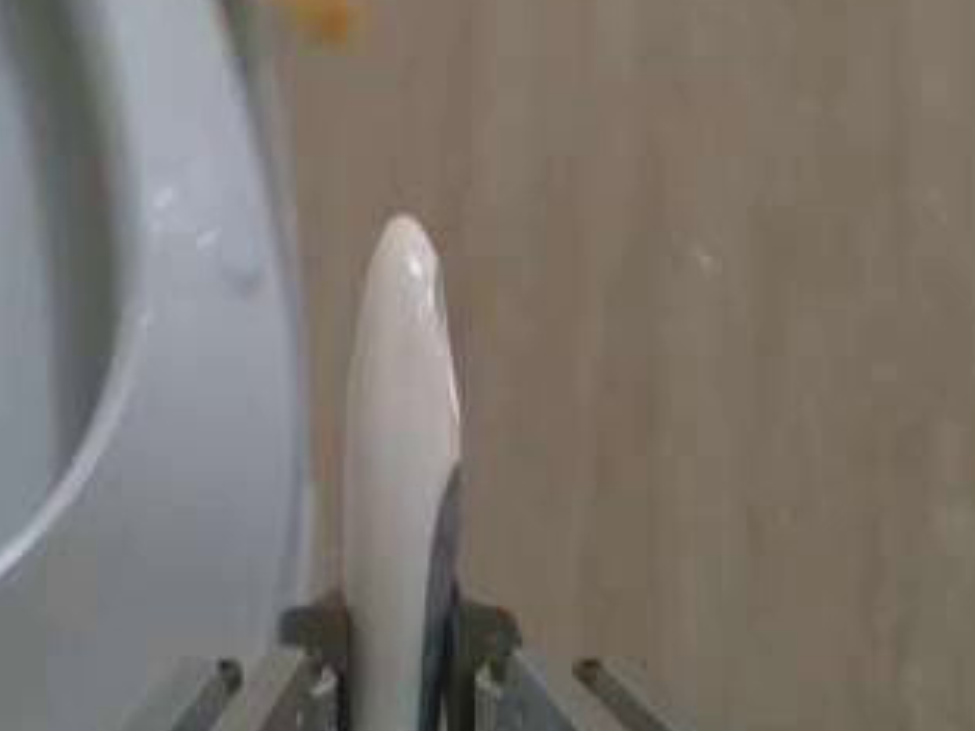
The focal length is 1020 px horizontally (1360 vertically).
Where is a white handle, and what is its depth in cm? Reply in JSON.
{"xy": [401, 463], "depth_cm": 19.5}
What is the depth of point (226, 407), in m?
0.403
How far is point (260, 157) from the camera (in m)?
0.462
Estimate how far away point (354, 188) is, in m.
0.859
